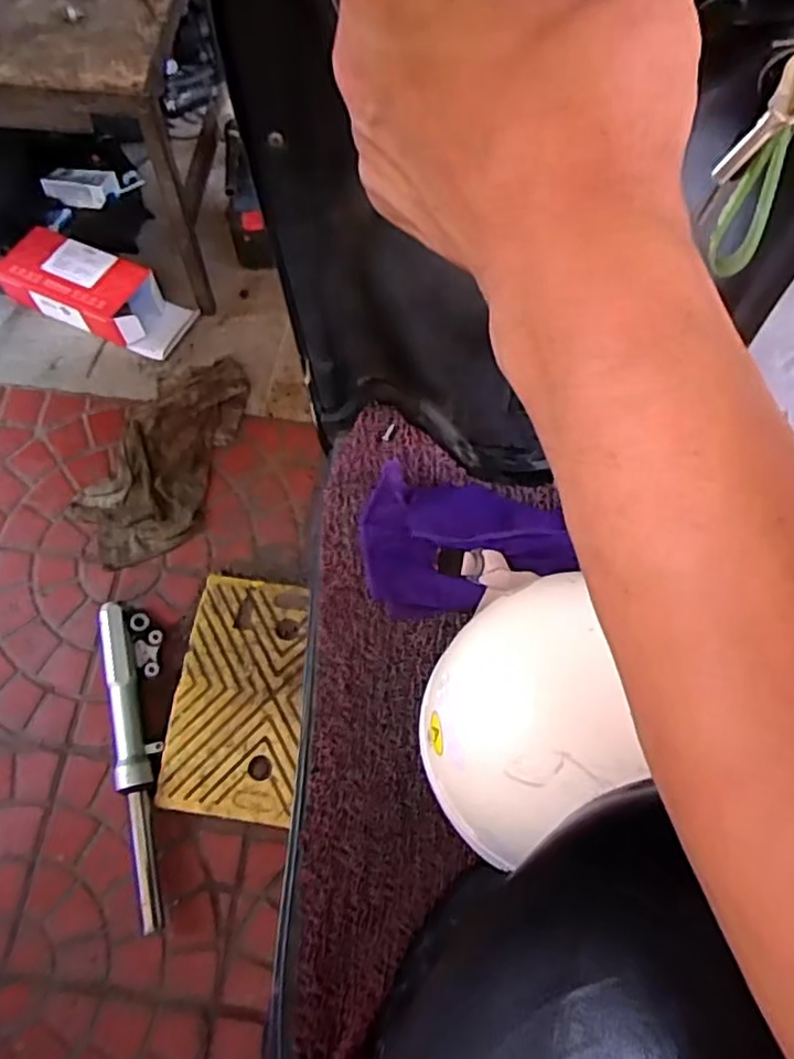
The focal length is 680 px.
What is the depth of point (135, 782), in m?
0.824
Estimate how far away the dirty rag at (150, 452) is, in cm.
99.8
